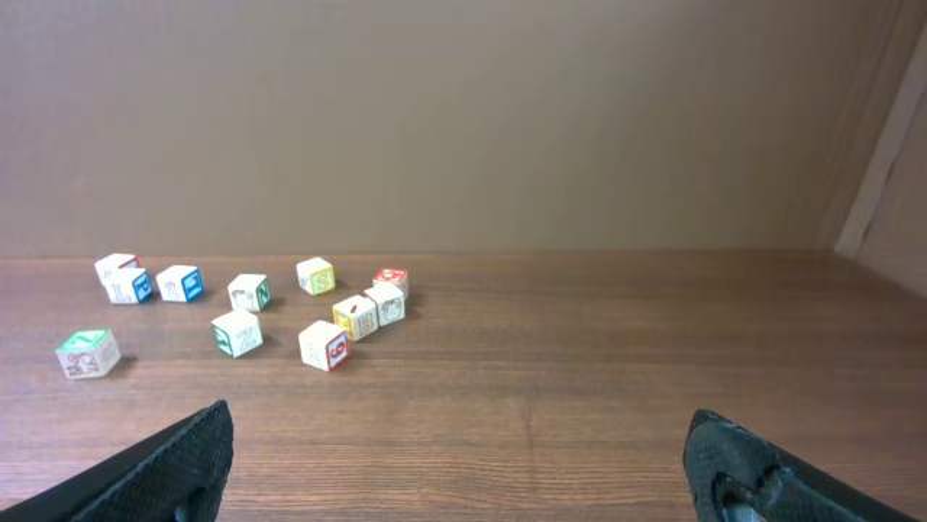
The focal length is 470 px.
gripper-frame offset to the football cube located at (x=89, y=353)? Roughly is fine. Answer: 0.31 m left, 0.16 m down, 0.25 m forward
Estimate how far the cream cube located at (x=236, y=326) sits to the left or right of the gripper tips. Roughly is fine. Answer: 0.20 m left
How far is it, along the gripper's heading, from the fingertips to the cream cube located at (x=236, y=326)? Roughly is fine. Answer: 0.29 m
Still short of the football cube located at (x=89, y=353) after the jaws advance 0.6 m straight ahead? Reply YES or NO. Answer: NO
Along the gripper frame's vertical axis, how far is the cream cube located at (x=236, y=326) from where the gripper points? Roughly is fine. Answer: 0.16 m down
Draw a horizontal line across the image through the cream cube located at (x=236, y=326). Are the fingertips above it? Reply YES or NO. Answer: NO
